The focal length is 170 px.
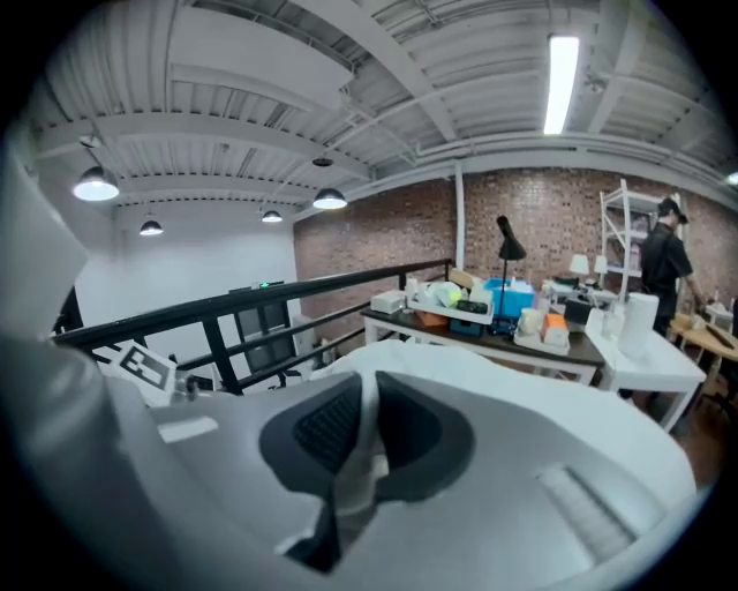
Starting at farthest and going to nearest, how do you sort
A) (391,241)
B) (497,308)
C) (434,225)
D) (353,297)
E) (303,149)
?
(353,297) → (391,241) → (434,225) → (303,149) → (497,308)

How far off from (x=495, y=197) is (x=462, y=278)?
6.766ft

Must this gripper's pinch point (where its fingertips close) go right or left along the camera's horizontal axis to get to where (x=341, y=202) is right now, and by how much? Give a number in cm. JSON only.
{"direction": "left", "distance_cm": 44.8}

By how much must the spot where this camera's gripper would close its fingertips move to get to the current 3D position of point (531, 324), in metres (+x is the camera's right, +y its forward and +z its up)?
(0.678, 0.460, -0.105)

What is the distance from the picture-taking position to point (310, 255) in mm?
5398

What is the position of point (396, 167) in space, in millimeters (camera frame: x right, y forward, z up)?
(510, 3102, 2423)

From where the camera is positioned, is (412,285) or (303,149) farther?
(303,149)

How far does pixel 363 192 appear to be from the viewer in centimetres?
360.4

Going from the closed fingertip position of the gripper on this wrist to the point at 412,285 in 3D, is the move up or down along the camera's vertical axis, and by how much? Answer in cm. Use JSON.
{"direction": "up", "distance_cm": 6.3}

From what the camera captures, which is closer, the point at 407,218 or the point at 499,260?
the point at 499,260

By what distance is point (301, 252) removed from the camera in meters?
5.762

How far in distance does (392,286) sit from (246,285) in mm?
4515

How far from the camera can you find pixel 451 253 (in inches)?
105.71

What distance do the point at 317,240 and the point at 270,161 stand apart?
2.657m

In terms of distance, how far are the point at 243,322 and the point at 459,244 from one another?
631.1cm

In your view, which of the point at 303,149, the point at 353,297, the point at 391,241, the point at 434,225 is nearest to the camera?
the point at 303,149

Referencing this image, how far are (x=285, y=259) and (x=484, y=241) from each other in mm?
5848

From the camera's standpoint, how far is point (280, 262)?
558.9cm

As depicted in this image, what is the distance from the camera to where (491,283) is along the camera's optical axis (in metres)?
1.098

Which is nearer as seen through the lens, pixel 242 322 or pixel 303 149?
pixel 303 149

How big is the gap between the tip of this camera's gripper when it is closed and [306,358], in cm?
91.7

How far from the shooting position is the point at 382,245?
3.564 m

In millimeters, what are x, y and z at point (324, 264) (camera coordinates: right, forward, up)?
(-1361, 4976, 660)

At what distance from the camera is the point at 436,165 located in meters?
2.406

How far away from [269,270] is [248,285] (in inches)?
33.19

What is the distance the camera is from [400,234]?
10.653ft

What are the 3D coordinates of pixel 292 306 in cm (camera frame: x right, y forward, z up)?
(-297.0, 620.1, -72.3)
